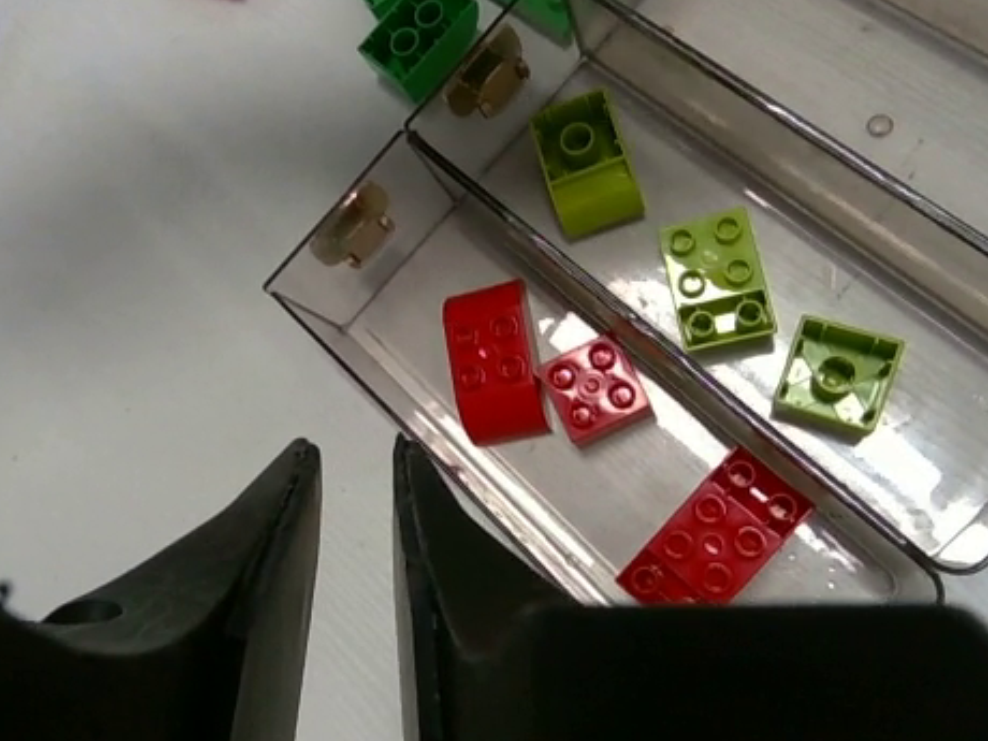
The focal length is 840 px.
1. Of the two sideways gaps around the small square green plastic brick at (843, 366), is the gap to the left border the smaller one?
no
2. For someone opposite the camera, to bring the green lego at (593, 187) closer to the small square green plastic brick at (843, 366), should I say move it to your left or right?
left
